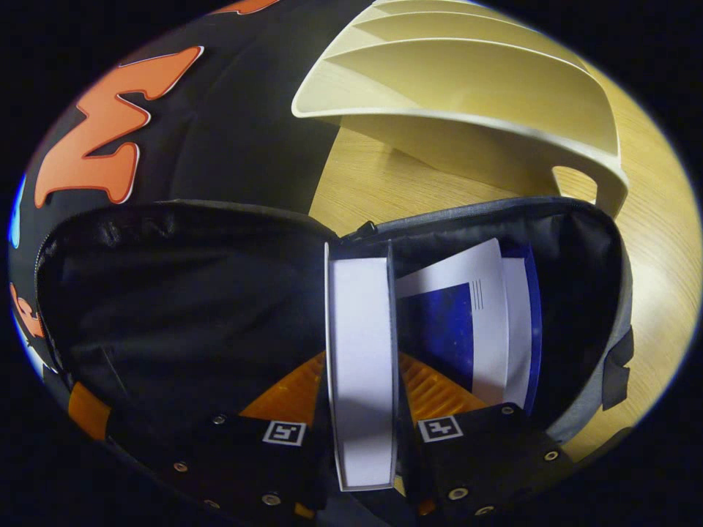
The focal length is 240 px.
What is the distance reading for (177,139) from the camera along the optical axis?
264 mm

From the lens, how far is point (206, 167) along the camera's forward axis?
332 millimetres

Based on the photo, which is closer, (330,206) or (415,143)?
(415,143)

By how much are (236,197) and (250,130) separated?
0.151 metres

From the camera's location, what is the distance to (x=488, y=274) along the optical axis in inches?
3.96

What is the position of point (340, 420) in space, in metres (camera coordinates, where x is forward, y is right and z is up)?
(0.088, -0.005, -0.084)

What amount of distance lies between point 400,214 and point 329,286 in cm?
21.2

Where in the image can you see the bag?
(584, 219)

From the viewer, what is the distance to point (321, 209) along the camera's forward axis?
47.0 cm

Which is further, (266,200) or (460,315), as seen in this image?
(266,200)

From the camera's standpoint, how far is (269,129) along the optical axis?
1.199ft

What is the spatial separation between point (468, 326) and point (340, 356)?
67 mm

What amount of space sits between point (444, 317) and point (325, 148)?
482 millimetres

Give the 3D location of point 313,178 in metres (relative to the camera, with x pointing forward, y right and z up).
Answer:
(0.487, -0.085, 0.213)

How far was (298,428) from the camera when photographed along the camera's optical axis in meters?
0.058

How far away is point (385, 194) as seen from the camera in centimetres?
31.8

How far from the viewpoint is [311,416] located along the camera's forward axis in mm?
71

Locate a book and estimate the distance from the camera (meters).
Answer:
(361,351), 0.101 meters

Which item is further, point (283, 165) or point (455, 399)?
point (283, 165)
